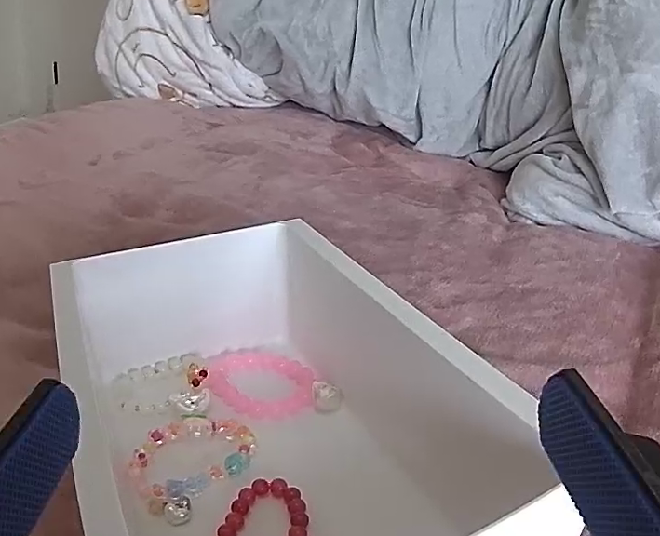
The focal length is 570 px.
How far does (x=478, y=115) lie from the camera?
0.796 m

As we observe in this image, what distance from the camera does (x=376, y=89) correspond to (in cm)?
83.4

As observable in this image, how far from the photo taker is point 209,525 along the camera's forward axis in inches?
11.40

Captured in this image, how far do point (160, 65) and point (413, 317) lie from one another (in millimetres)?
790

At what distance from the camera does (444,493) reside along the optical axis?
11.16 inches

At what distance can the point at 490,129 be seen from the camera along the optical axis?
78.3cm

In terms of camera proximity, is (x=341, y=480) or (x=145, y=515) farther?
(x=341, y=480)

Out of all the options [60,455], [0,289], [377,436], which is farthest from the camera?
[0,289]

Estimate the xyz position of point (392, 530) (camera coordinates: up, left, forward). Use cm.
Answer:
(-14.3, -3.4, 28.7)

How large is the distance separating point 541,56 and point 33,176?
664 millimetres

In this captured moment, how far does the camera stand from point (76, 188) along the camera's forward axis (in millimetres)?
628

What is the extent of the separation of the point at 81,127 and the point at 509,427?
0.754 m

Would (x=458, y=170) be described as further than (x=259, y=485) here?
Yes

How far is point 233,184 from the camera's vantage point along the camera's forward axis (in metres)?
0.694

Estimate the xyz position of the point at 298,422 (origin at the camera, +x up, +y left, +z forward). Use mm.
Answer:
(-102, 20, 368)

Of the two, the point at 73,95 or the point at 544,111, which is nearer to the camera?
the point at 544,111

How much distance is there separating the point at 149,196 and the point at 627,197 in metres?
0.546

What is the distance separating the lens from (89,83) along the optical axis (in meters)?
2.269

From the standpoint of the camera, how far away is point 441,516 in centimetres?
28.7

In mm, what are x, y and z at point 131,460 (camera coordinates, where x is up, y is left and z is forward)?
(-121, 121, 326)

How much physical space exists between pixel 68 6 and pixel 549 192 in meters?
2.331

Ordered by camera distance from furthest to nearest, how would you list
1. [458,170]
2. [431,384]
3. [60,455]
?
[458,170]
[431,384]
[60,455]

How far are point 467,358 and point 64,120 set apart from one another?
0.742 meters
